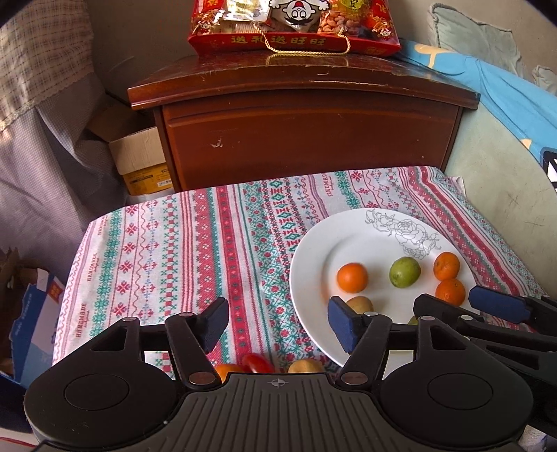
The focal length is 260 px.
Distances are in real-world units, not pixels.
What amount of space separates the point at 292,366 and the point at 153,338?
0.127m

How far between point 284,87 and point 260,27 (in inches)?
9.13

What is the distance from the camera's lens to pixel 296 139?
322mm

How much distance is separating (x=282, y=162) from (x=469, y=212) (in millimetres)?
289

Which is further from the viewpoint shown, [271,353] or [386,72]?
[386,72]

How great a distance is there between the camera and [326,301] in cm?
22.8

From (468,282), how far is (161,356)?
1.038ft

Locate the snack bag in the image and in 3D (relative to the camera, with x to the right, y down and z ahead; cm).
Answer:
(292,24), at (2.3, -38.8, 34.8)

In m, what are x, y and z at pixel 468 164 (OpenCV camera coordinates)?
(0.321, -0.129, 0.341)

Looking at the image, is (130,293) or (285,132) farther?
(285,132)

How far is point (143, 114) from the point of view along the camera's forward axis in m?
0.589

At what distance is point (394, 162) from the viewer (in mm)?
370

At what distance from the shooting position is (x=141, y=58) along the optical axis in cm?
49.0

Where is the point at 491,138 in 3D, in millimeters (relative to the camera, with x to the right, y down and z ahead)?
(326, -158, 278)

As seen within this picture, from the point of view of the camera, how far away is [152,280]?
0.253 meters

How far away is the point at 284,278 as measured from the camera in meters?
0.253

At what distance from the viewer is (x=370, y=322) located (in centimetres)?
9.9

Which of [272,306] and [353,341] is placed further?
[272,306]
